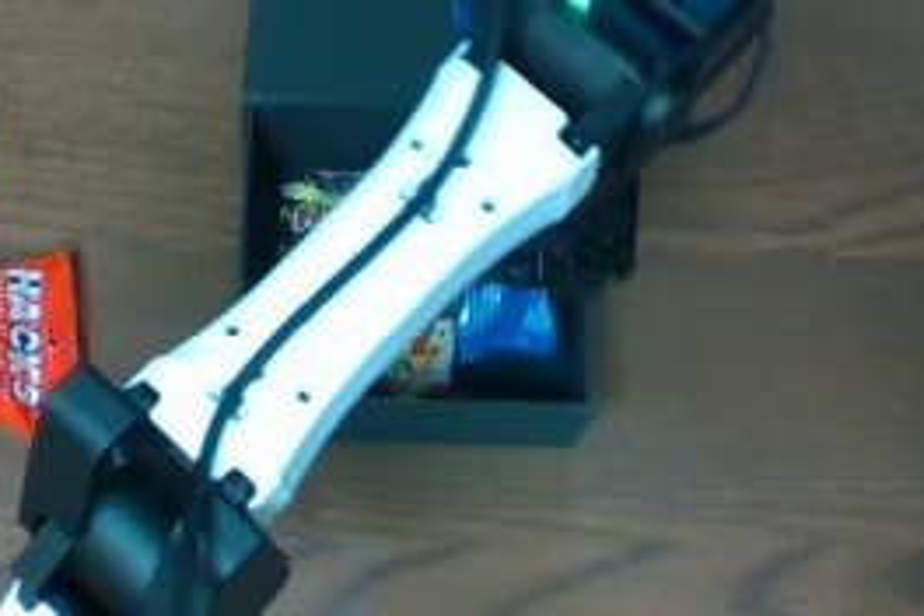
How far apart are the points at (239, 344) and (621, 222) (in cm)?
26.3
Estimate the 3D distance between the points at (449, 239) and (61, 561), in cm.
19.2
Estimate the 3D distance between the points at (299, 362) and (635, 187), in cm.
26.7
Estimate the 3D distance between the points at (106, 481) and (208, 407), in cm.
7.5
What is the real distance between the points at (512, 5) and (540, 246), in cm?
17.6
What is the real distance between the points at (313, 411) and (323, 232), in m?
0.063
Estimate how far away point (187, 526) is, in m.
0.528
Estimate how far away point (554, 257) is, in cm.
73.5
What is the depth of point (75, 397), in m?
0.542
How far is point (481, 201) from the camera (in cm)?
55.3
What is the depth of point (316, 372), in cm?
54.2
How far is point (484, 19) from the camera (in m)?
0.568
